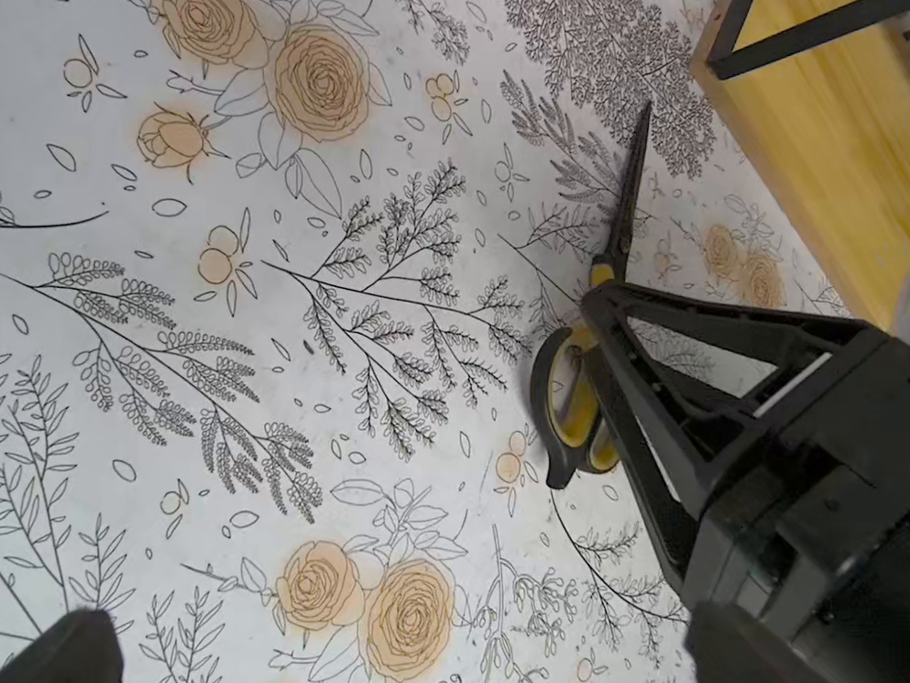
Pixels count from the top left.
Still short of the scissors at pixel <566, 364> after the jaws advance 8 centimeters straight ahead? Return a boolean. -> True
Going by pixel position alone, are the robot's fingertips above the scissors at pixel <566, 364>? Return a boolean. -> False.
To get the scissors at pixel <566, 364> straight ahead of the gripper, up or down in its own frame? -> Down.
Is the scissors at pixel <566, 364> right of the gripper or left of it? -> Right.
